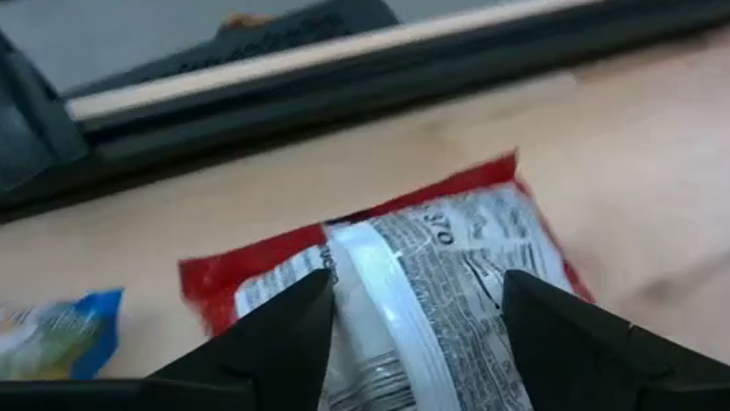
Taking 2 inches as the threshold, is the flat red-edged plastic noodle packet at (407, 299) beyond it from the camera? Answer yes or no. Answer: Yes
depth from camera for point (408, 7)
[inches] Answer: 7.0 inches
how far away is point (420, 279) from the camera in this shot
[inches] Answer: 4.2 inches
